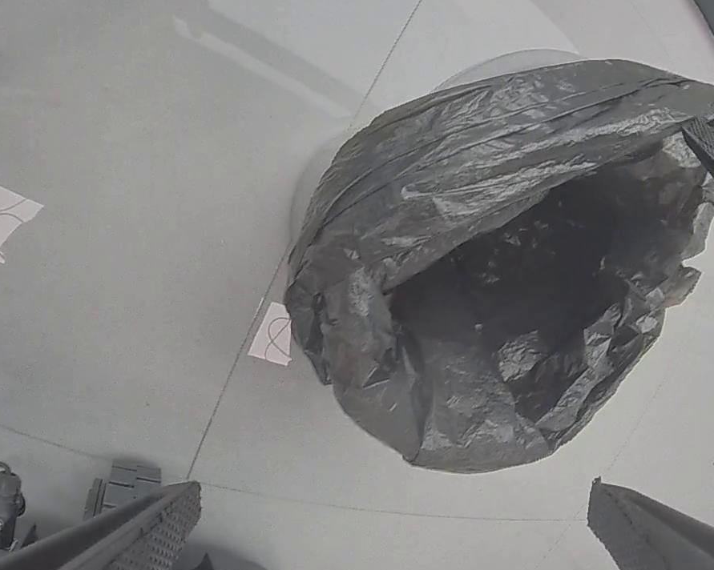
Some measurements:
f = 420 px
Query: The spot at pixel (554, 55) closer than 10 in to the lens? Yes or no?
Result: No.
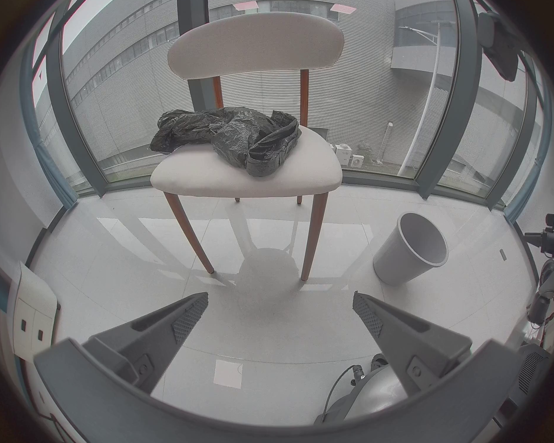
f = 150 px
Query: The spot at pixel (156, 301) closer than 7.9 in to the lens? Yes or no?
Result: No.
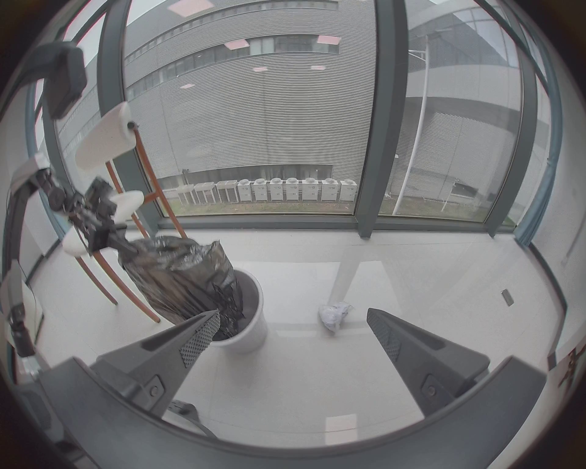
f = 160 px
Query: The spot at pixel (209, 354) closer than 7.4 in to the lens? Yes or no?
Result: No.
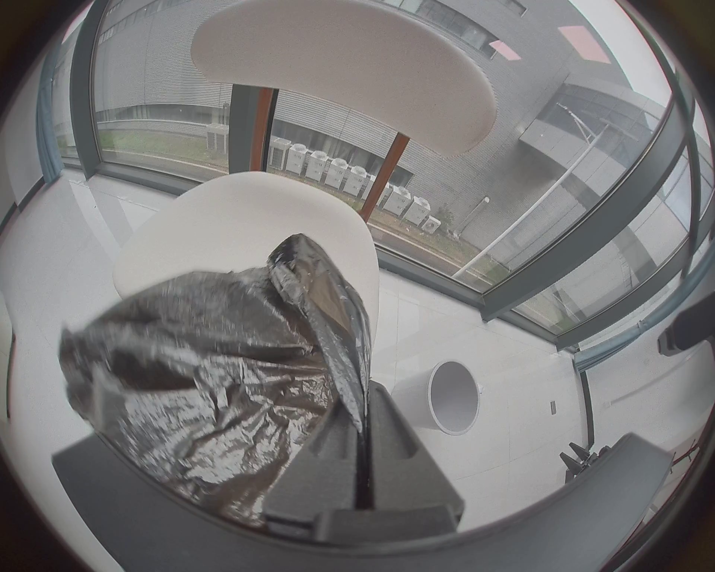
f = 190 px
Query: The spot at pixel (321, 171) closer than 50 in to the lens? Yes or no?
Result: Yes.
